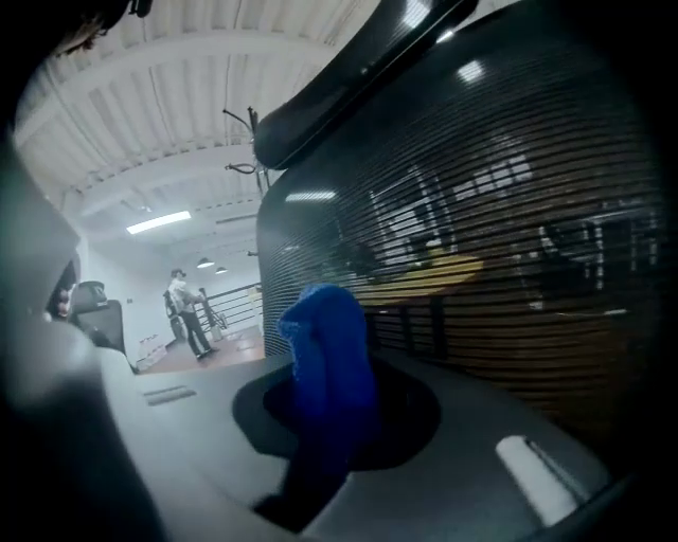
Question: Which is further off, the spot at pixel <216, 215> or the spot at pixel <260, 253>?
Answer: The spot at pixel <216, 215>

Question: Compute the depth of the spot at pixel <227, 156> in camera coordinates. (in metres)
Answer: 1.70 meters

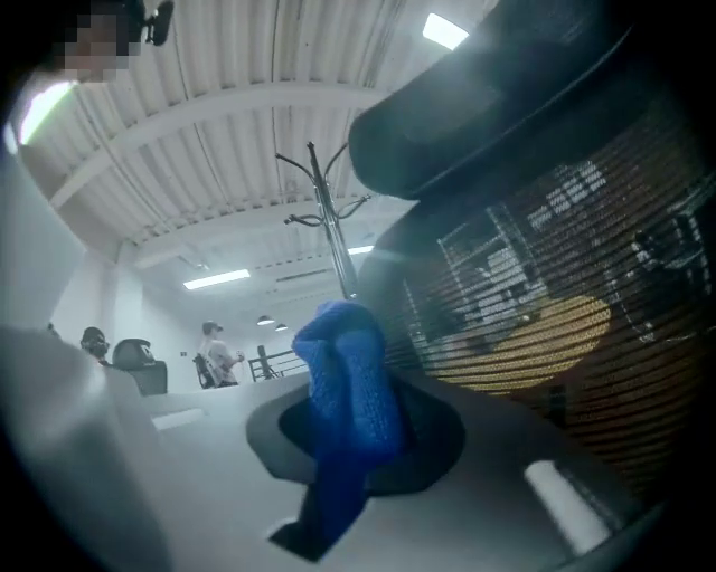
Question: Which is further off, the spot at pixel <291, 178> or the spot at pixel <303, 261>?
Answer: The spot at pixel <303, 261>

Question: Compute the depth of the spot at pixel <264, 210> in camera coordinates. (in metres)
Answer: 2.14 meters

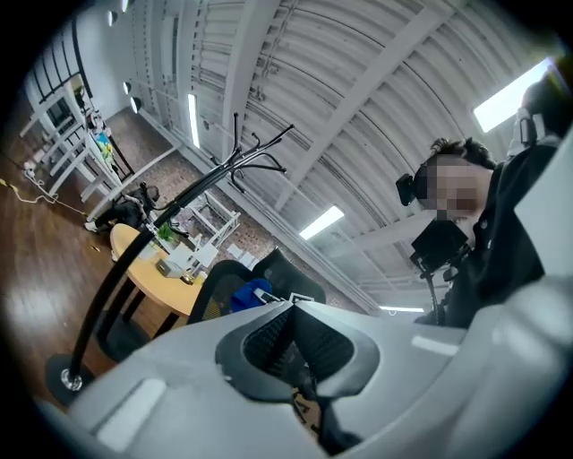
Question: Which is further off, the chair at <233, 287> or the spot at pixel <358, 195>?
Answer: The spot at pixel <358, 195>

Question: Compute the depth of the spot at pixel <316, 203> in camera coordinates. (in metres)
Answer: 2.58 meters

